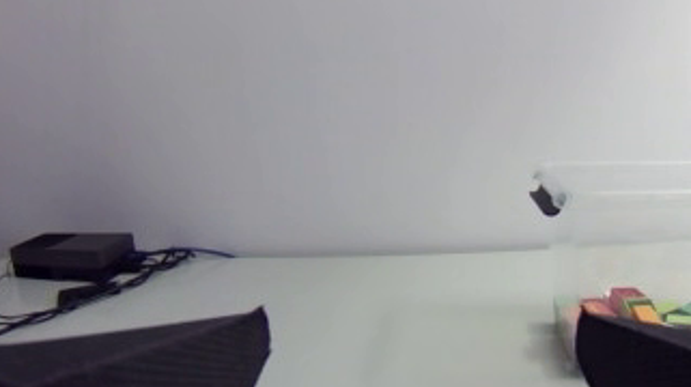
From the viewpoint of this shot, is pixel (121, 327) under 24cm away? No
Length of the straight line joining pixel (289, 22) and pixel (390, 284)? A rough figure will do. 45cm
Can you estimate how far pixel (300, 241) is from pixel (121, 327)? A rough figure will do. 36cm
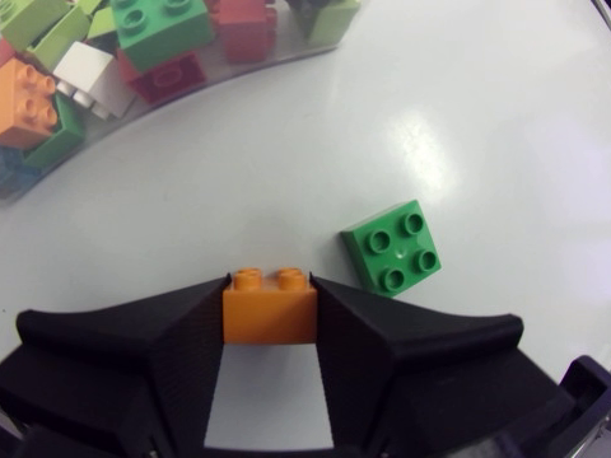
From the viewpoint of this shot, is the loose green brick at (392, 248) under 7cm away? No
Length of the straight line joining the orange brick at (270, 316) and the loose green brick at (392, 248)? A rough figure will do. 5cm
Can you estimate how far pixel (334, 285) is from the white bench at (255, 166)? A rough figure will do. 6cm
